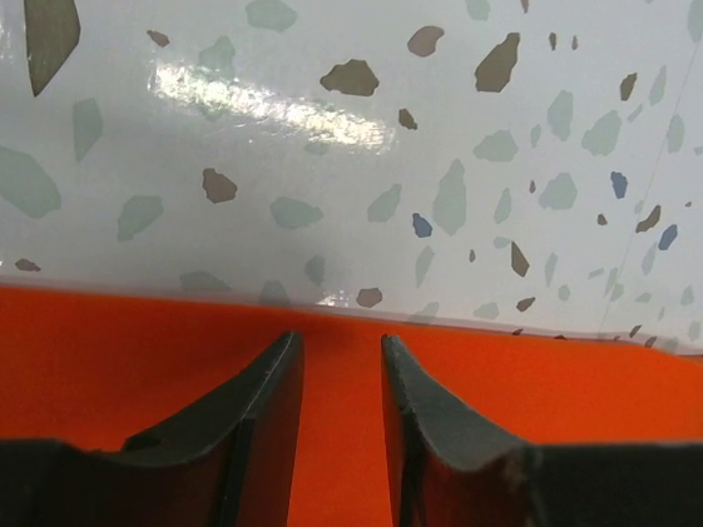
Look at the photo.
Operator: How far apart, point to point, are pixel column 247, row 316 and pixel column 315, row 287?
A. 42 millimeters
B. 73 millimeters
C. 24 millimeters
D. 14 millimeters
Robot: C. 24 millimeters
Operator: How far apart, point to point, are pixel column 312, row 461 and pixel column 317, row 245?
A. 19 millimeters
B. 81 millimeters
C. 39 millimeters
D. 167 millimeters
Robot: B. 81 millimeters
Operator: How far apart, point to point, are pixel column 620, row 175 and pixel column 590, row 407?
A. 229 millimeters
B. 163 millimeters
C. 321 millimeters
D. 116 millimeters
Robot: D. 116 millimeters
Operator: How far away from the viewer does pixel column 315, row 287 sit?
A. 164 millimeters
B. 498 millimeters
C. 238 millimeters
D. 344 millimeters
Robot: A. 164 millimeters
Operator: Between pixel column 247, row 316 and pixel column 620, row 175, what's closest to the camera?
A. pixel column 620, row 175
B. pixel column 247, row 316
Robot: B. pixel column 247, row 316
